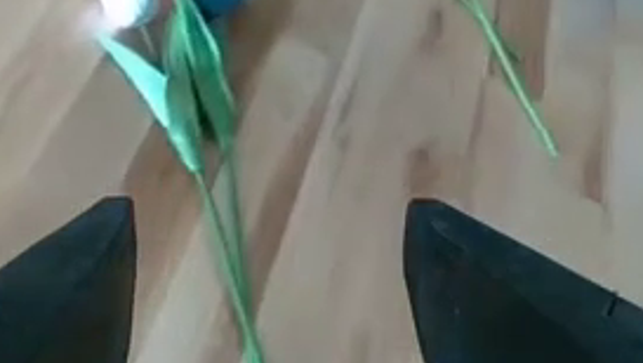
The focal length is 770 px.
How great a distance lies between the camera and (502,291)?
0.082 m

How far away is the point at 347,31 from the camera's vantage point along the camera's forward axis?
49.9 centimetres

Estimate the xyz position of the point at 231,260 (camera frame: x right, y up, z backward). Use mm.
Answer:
(-46, -39, -387)

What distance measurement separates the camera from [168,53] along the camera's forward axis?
1.377 ft

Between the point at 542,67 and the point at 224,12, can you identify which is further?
the point at 542,67

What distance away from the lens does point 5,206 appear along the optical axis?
357 millimetres

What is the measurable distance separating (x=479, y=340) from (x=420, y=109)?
0.405 metres

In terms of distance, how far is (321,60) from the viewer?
1.569 ft

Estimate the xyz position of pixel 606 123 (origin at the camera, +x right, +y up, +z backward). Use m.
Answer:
(0.187, 0.040, -0.538)

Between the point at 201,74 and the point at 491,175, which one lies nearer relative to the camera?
the point at 201,74

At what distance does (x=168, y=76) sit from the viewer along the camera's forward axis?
0.409 m

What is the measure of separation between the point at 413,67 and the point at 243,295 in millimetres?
205

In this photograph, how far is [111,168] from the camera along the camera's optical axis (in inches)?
15.29

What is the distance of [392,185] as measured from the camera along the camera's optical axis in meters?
0.448

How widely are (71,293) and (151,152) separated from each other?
1.108ft

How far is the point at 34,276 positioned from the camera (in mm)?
75

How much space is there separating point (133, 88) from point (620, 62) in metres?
0.358

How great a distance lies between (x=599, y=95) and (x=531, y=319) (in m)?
0.507

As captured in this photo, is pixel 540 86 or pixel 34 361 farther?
pixel 540 86

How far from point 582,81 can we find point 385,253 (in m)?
0.222

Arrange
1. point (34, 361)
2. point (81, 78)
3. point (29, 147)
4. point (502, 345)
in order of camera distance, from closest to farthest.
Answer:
point (34, 361), point (502, 345), point (29, 147), point (81, 78)

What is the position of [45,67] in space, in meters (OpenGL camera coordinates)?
(-0.153, 0.063, -0.404)

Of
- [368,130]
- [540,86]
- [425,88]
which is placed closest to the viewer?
[368,130]
